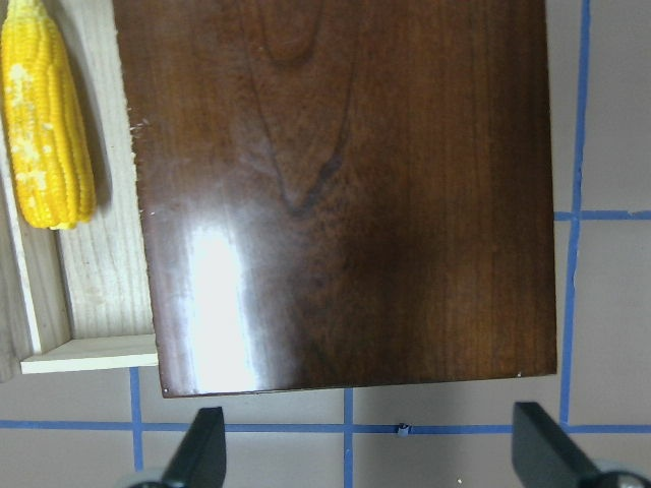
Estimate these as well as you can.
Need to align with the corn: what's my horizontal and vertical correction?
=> left by 0.21 m / up by 0.10 m
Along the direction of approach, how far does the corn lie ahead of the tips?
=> 0.19 m
